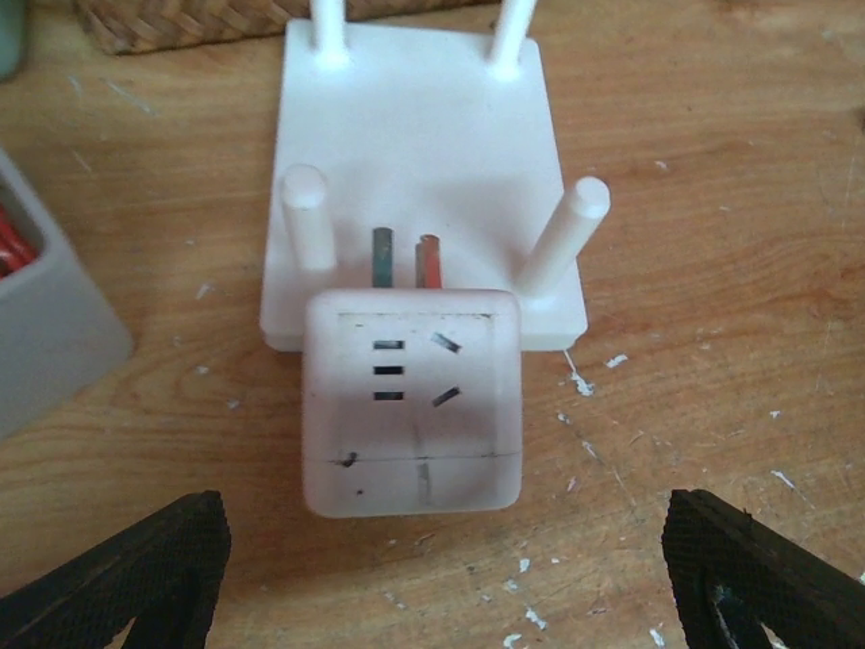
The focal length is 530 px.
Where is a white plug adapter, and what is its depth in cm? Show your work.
Pixel: (412, 391)
Edges: (412, 290), (412, 513)
Apparent size = 513 - 290 = 223 px
Real size ≈ 5.5 cm
Depth = focal length · real size / apparent size = 530 · 5.5 / 223 = 13.1 cm
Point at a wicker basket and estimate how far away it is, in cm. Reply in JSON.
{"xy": [125, 26], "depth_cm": 22.3}
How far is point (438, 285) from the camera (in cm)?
15.5
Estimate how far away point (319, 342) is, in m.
0.130
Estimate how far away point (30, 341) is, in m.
0.140
